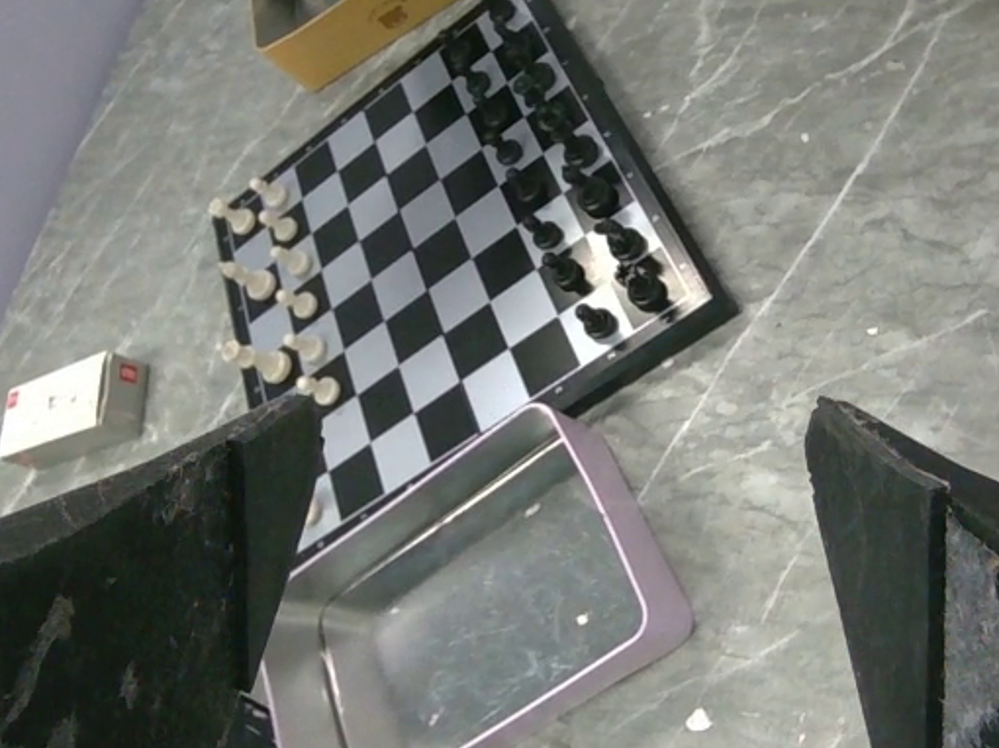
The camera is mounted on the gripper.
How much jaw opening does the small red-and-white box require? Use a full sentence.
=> The small red-and-white box is approximately 6.0 centimetres in width.
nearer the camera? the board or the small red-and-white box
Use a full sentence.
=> In the comparison between the board and the small red-and-white box, the closer to the camera is the board.
